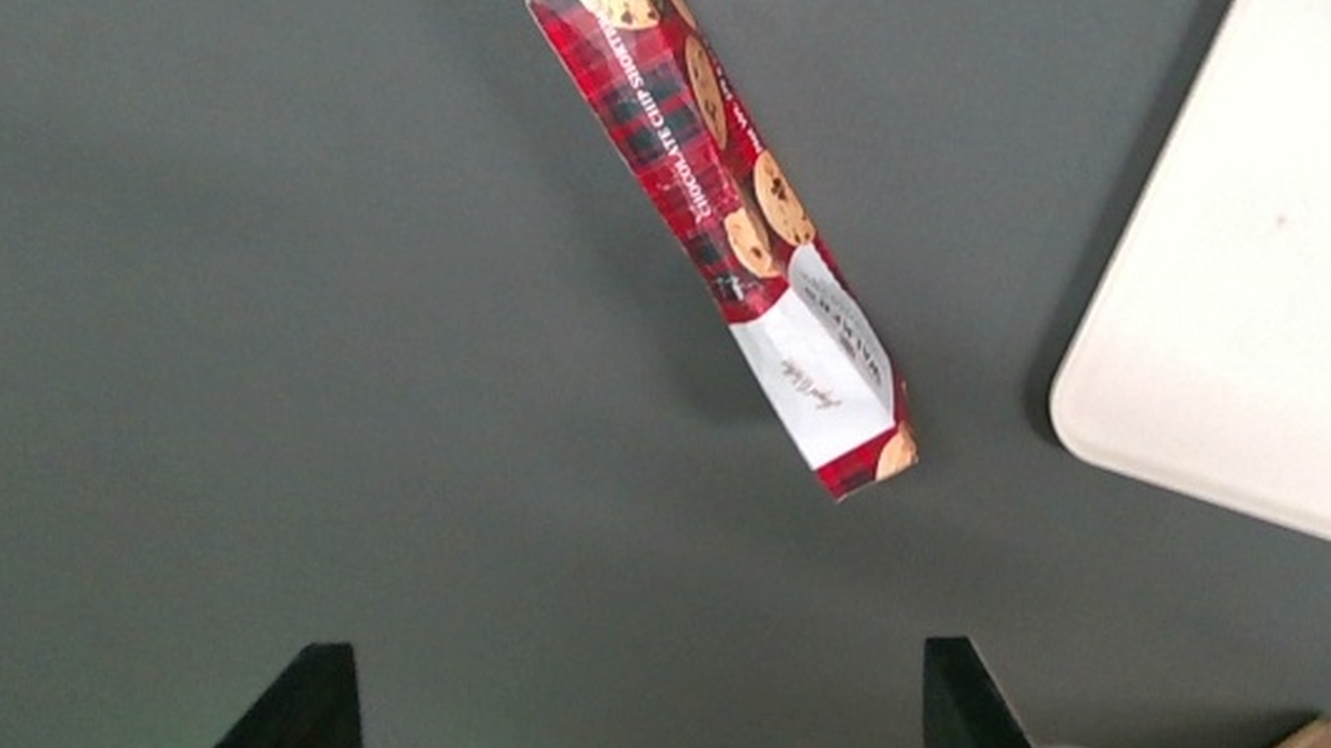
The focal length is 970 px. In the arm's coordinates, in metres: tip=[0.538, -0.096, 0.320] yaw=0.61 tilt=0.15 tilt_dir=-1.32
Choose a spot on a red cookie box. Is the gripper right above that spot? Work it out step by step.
Red cookie box: at (611, 13)
Where the gripper would land: (701, 290)
Gap right in the picture ~ -0.030 m
Gap up in the picture ~ 0.103 m
Picture right, in the arm's axes = (cos(yaw), sin(yaw)) = (cos(0.61), sin(0.61)) = (0.820, 0.573)
Picture up, in the arm's axes = (-sin(yaw), cos(yaw)) = (-0.573, 0.820)
Move = gap right * picture right + gap up * picture up = -0.030 * (0.820, 0.573) + 0.103 * (-0.573, 0.820) = (-0.084, 0.067) m
Target = tip + move = (0.538, -0.096) + (-0.084, 0.067) = (0.454, -0.029) m
Length of the move = sqrt((-0.084)**2 + 0.067**2) = 0.107 m
Lined up (within 0.02 m)? 0.107 >= 0.02, so no
